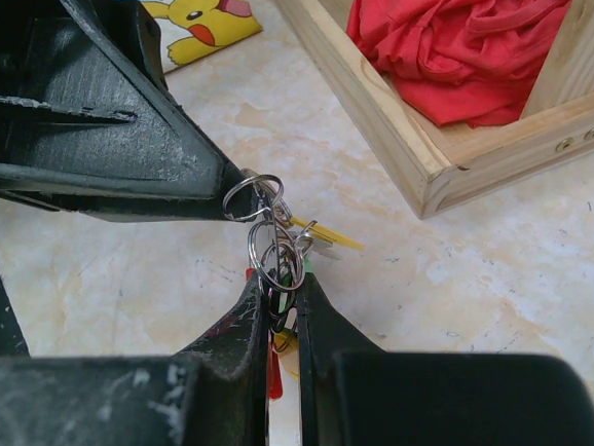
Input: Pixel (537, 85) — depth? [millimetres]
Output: About 261 millimeters
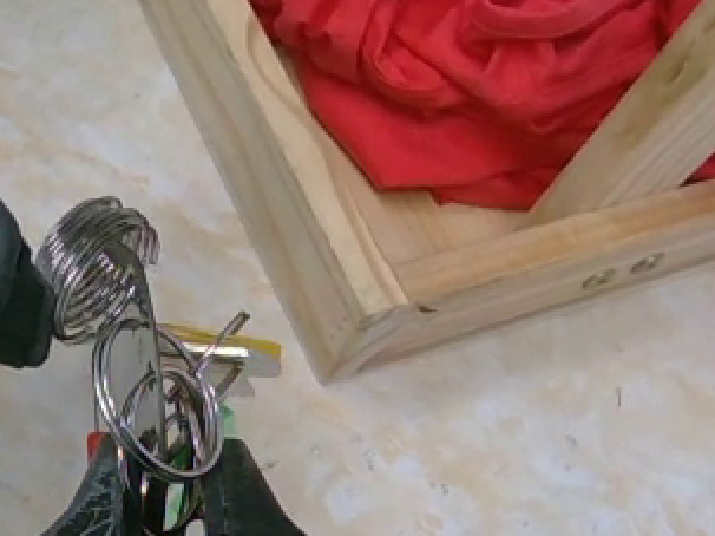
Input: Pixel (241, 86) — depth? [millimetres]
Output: About 328 millimeters
